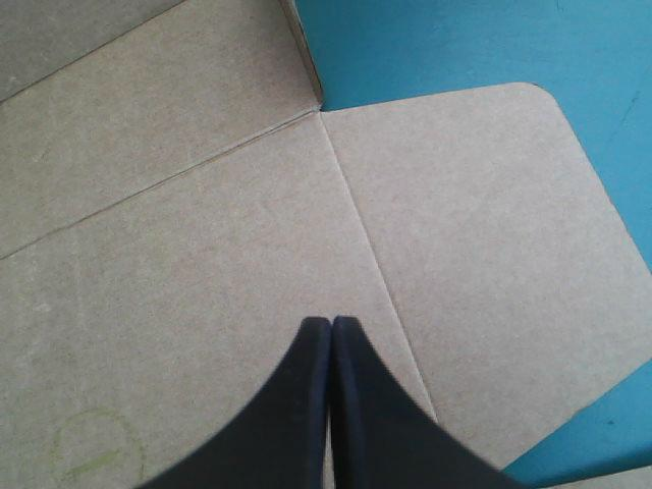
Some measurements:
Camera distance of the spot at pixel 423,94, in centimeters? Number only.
23

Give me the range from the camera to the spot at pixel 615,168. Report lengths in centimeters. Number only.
21

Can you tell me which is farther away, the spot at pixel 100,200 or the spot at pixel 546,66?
spot at pixel 100,200

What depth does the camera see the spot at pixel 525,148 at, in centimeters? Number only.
21

